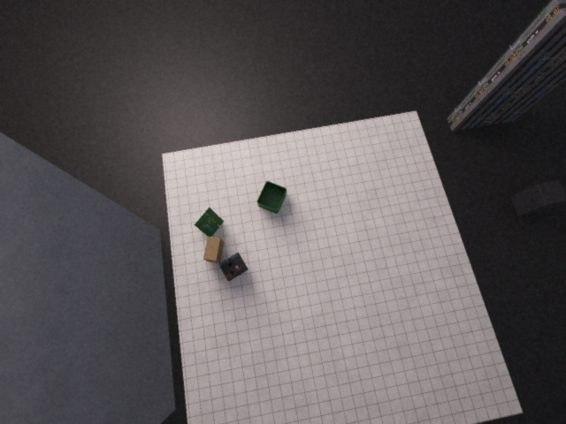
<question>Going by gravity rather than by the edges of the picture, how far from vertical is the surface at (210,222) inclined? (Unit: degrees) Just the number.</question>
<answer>27</answer>
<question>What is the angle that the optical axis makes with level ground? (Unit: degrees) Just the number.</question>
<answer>74</answer>
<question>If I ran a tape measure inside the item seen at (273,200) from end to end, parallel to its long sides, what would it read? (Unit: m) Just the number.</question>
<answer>0.075</answer>
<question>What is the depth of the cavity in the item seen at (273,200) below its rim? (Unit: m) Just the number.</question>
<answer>0.031</answer>
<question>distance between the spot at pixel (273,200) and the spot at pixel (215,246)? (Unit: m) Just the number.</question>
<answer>0.232</answer>
